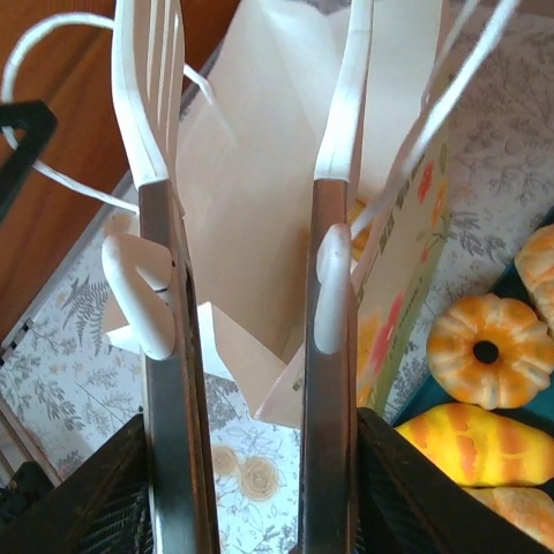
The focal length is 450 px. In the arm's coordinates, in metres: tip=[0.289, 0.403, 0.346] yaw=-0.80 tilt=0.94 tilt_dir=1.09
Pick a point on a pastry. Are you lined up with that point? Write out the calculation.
Pastry: pixel (492, 354)
Where the gripper would land, going straight down: (253, 431)
Offset right in the picture ≈ 0.075 m
Offset up in the picture ≈ 0.074 m
Picture right, in the arm's axes = (cos(yaw), sin(yaw)) = (cos(-0.80), sin(-0.80)) = (0.697, -0.717)
Picture up, in the arm's axes = (-sin(yaw), cos(yaw)) = (0.717, 0.697)
Move = offset right * picture right + offset up * picture up = 0.075 * (0.697, -0.717) + 0.074 * (0.717, 0.697) = (0.105, -0.002) m
Goal = tip + move = (0.289, 0.403) + (0.105, -0.002) = (0.394, 0.401) m
Length of the move = sqrt(0.105^2 + (-0.002)^2) = 0.105 m
Lined up (within 0.02 m)? 0.105 >= 0.02, so no
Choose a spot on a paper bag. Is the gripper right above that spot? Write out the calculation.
Paper bag: pixel (248, 147)
Where the gripper would land, going straight down: (253, 431)
Offset right in the picture ≈ -0.049 m
Offset up in the picture ≈ 0.181 m
Picture right, in the arm's axes = (cos(yaw), sin(yaw)) = (cos(-0.80), sin(-0.80)) = (0.697, -0.717)
Picture up, in the arm's axes = (-sin(yaw), cos(yaw)) = (0.717, 0.697)
Move = offset right * picture right + offset up * picture up = -0.049 * (0.697, -0.717) + 0.181 * (0.717, 0.697) = (0.096, 0.161) m
Goal = tip + move = (0.289, 0.403) + (0.096, 0.161) = (0.385, 0.564) m
Length of the move = sqrt(0.096^2 + 0.161^2) = 0.187 m
Lined up (within 0.02 m)? 0.187 >= 0.02, so no
